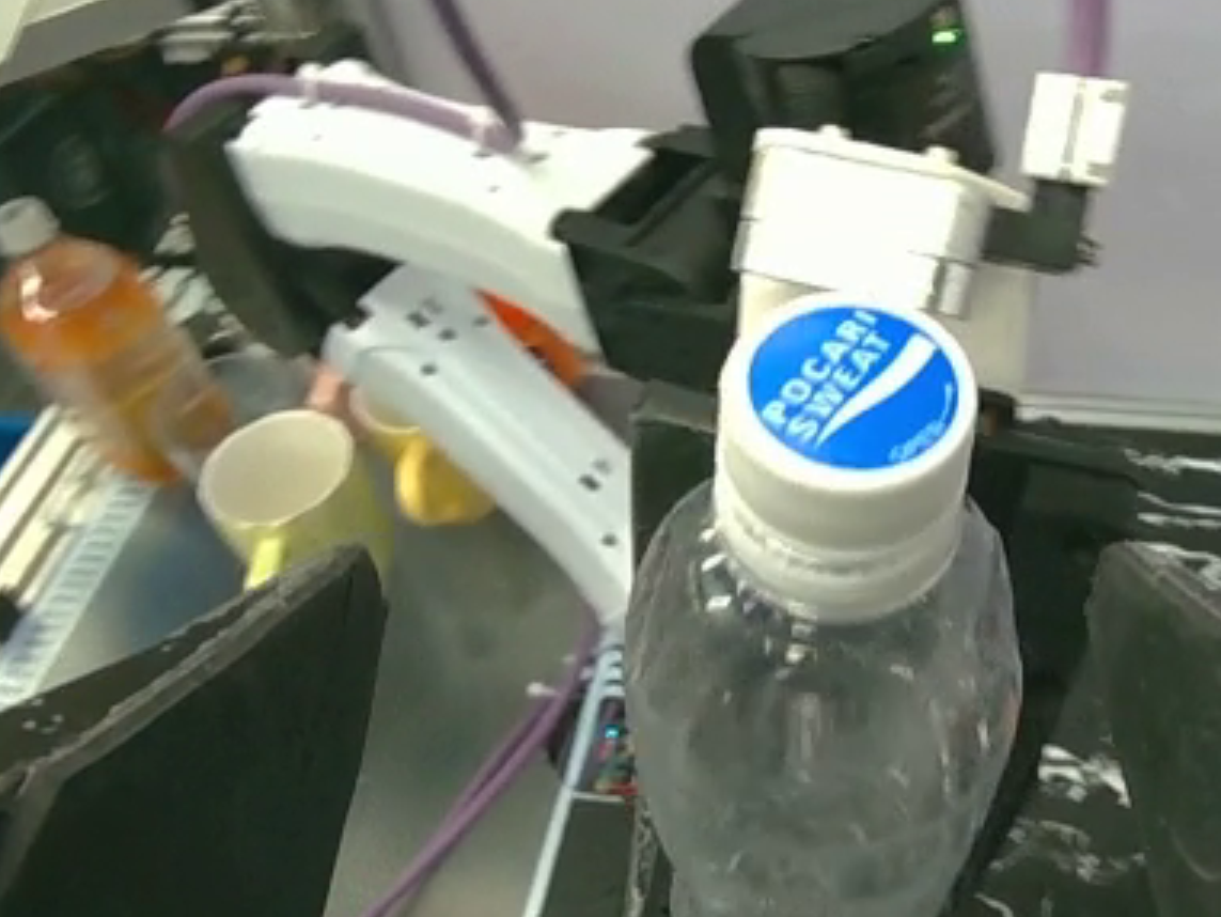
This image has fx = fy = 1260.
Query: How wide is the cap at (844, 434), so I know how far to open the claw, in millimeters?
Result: 28 mm
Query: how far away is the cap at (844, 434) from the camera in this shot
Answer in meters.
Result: 0.137 m
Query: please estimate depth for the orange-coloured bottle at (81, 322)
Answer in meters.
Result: 0.748 m
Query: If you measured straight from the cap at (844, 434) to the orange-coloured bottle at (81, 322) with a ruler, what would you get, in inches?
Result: 28.9 in
